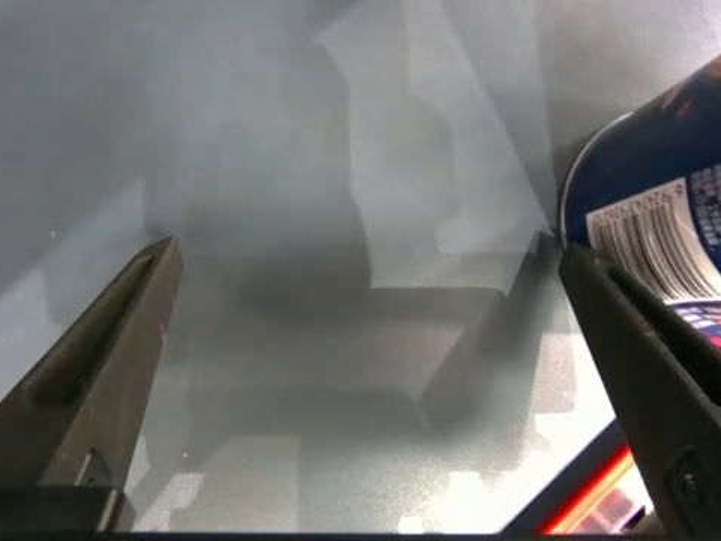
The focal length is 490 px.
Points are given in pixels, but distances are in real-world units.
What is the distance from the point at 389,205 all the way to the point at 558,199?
4.8cm

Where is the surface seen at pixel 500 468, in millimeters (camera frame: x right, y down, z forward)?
(39, 55, 138)

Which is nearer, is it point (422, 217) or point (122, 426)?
point (122, 426)

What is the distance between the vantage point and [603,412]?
141 millimetres

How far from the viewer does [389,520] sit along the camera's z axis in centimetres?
13.5

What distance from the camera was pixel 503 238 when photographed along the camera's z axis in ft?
0.466

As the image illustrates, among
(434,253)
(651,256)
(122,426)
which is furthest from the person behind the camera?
(434,253)

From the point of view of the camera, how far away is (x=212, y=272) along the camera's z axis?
13.5 cm

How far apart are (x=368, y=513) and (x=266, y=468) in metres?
0.031

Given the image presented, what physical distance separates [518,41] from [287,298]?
0.099m

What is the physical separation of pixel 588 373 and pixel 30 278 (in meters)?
0.157

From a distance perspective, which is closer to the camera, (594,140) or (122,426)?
(122,426)

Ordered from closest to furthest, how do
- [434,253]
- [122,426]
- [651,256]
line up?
[122,426]
[651,256]
[434,253]

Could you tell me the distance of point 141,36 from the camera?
0.451ft

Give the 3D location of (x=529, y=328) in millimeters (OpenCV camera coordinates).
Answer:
(47, 16, 141)

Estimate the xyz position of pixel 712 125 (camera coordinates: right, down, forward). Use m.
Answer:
(0.063, -0.026, 0.092)

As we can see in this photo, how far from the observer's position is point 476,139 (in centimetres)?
14.3

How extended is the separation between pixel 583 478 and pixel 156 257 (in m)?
0.128

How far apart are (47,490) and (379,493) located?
0.093 meters

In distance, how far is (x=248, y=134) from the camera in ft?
0.453

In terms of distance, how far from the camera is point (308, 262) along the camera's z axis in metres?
0.137

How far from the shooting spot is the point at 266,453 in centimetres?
13.3

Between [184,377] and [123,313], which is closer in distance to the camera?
[123,313]
